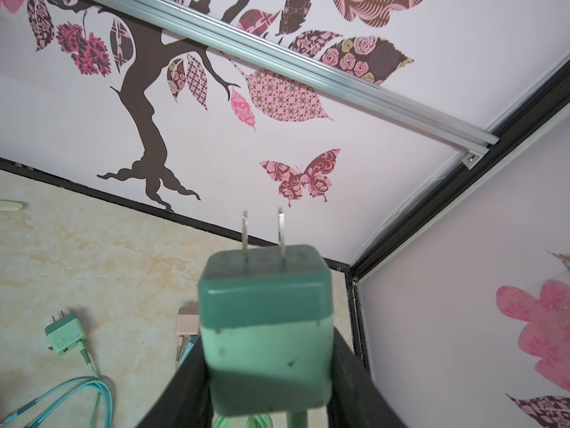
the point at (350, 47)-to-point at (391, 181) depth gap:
0.18 m
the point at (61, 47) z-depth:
0.38 m
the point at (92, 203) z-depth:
0.54 m
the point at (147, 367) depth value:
0.41 m
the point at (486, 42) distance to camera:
0.35 m
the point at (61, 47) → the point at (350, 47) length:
0.49 m
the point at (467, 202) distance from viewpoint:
0.48 m
